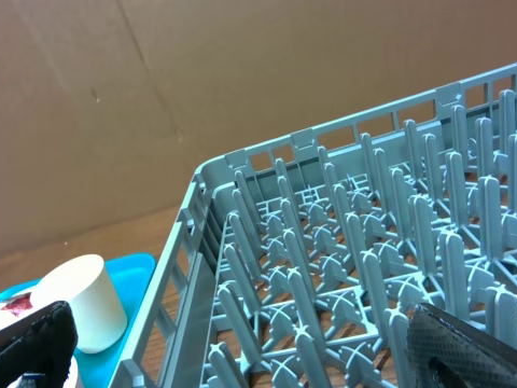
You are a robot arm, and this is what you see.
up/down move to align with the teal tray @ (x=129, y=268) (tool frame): Down 23.6 cm.
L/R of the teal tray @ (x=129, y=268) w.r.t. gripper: Left.
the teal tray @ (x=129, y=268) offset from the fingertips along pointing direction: 33.6 cm.
